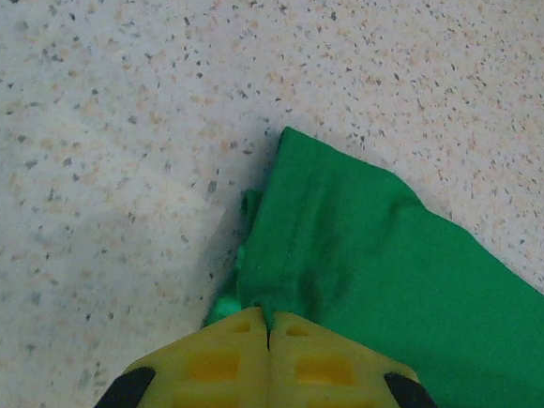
**For this image, determine the depth of the spot at pixel x=355, y=318. Report lengths in centimetres. Reply in plain English.**
16.1 centimetres, roughly.

**whats closer to the camera the spot at pixel x=297, y=370 or the spot at pixel x=343, y=35
Reply in plain English.**
The spot at pixel x=297, y=370 is nearer.

**What's the camera's distance to the spot at pixel x=263, y=230? Report lengths in centimetres. Reply in plain English.**
It's about 14.5 centimetres away.

**The spot at pixel x=2, y=204 further away than the spot at pixel x=395, y=91?**
no

**what is distance between the spot at pixel x=2, y=204 and the spot at pixel x=510, y=212
Report lengths in centimetres. Reply in plain English.**
It comes to 24.6 centimetres.

**What's the depth to the spot at pixel x=510, y=212? Report lengths in centimetres. Reply in plain English.**
Somewhere near 21.3 centimetres.

**If you measured straight from the spot at pixel x=355, y=318 to the spot at pixel x=395, y=91 with a ruler, what would you get? Report lengths in centimetres. Reply in plain English.**
Close to 11.4 centimetres.

